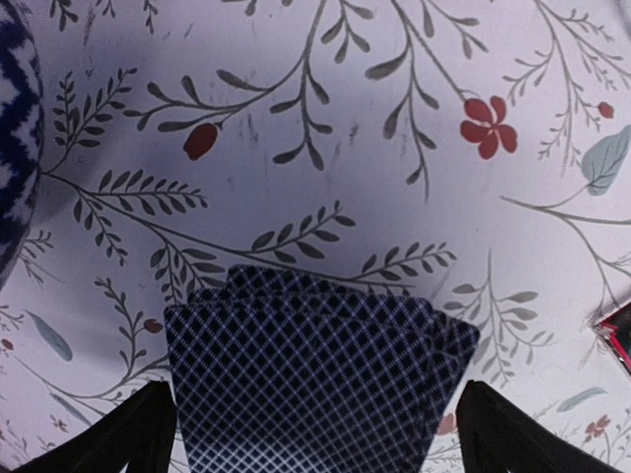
* **closer to viewer the spot at pixel <13, 239> vs the spot at pixel <317, 53>:** The spot at pixel <13, 239>
* **the spot at pixel <197, 8> distance from viewpoint:** 7.8 centimetres
* **depth to the spot at pixel <600, 108>:** 8.2 centimetres
* **the spot at pixel <331, 379> depth:** 7.6 centimetres
* **the spot at pixel <260, 45> depth from viewpoint:** 8.1 centimetres
* **measured distance the spot at pixel <197, 8> to the spot at pixel <323, 113>:** 4.7 centimetres
* **range the spot at pixel <317, 53> to the spot at pixel <13, 239>:** 8.7 centimetres
